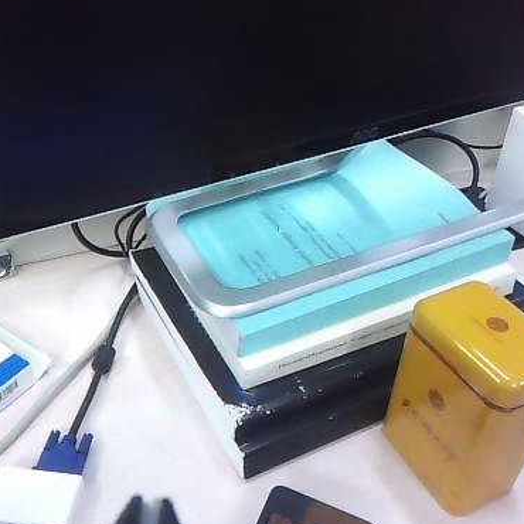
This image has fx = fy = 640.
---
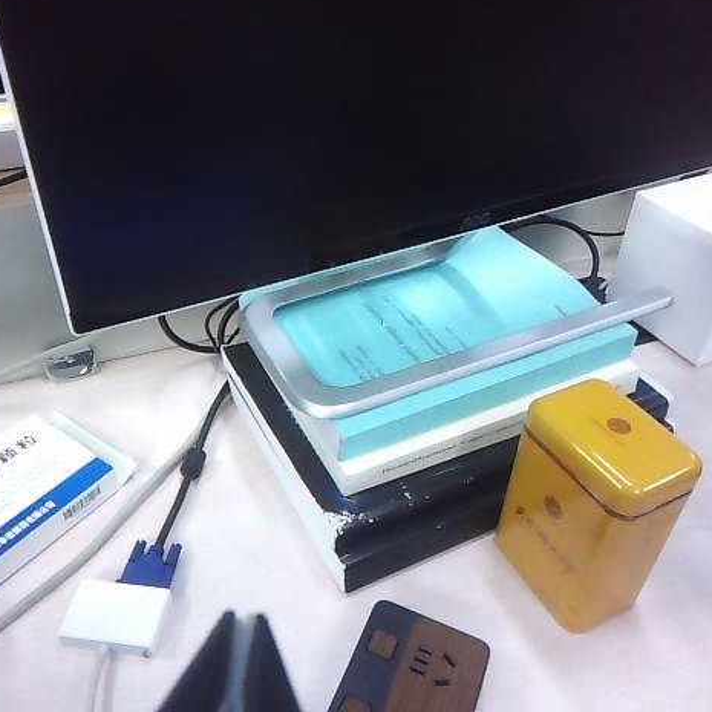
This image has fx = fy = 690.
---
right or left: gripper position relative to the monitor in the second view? Right
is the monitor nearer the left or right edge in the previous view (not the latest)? Left
